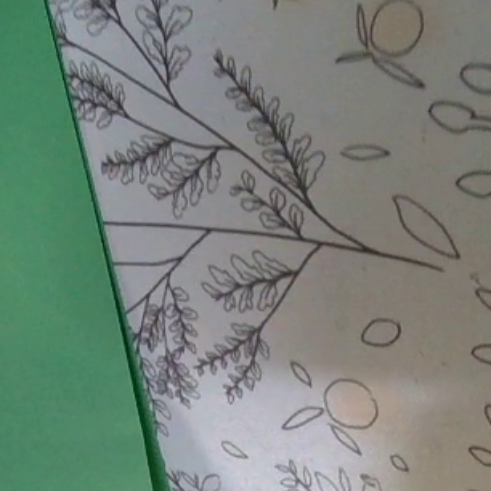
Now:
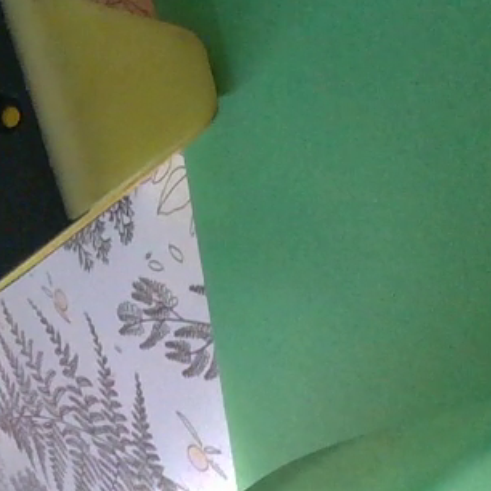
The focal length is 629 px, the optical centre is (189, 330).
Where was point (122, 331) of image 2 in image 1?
out of view
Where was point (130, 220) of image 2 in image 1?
out of view
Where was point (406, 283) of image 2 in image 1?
out of view
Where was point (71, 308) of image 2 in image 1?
out of view
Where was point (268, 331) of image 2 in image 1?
out of view
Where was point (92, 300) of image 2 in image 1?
out of view
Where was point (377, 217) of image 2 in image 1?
out of view
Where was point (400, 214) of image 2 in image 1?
out of view
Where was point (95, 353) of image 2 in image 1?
out of view
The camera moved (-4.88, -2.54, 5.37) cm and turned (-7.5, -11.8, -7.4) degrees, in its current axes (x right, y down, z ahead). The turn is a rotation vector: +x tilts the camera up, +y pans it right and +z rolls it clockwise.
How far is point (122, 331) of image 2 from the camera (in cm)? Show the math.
Same point in image 1: out of view, so can't triangulate
Estimated depth ≈ 18.3 cm
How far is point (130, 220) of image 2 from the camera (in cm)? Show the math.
Same point in image 1: out of view, so can't triangulate
Estimated depth ≈ 16.1 cm
